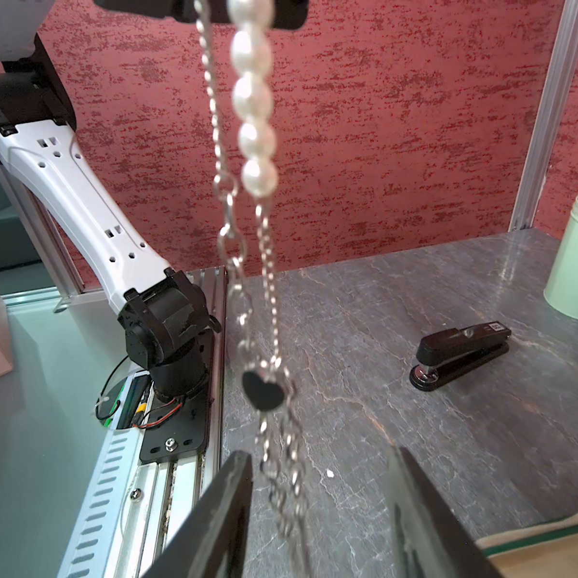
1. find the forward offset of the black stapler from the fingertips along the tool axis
10.1 in.
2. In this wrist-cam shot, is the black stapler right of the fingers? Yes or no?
Yes.
